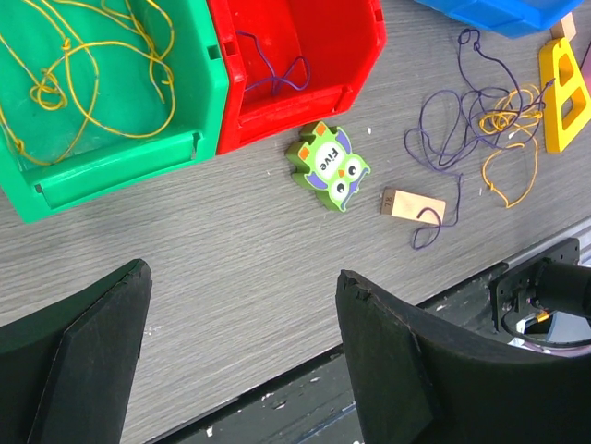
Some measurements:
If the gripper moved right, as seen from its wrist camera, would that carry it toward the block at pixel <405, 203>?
yes
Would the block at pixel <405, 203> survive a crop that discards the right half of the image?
no
